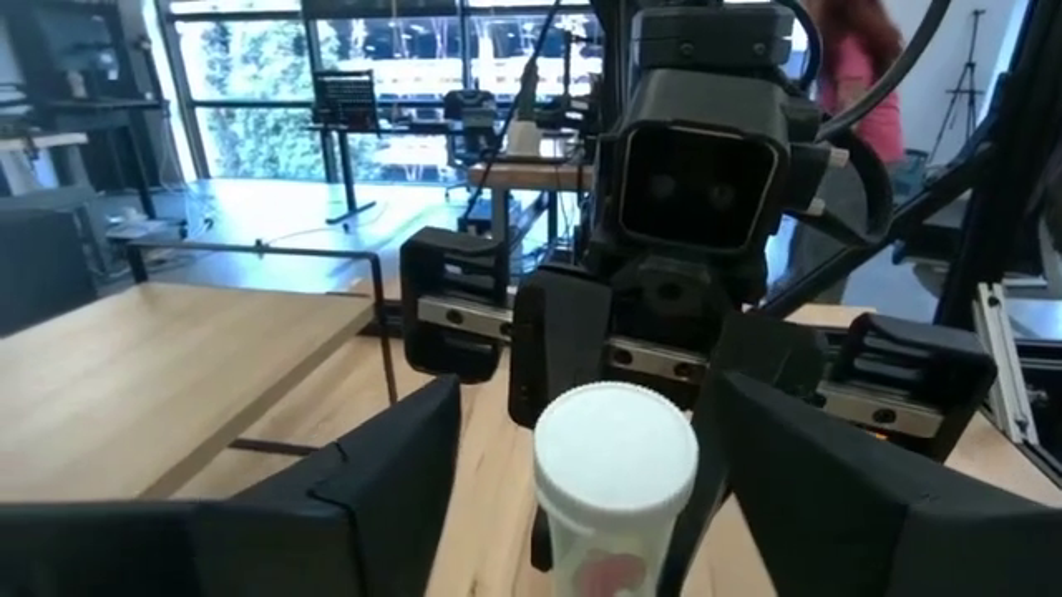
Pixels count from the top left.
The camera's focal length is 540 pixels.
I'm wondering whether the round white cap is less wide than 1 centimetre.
no

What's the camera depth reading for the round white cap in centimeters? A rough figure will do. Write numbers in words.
nine centimetres

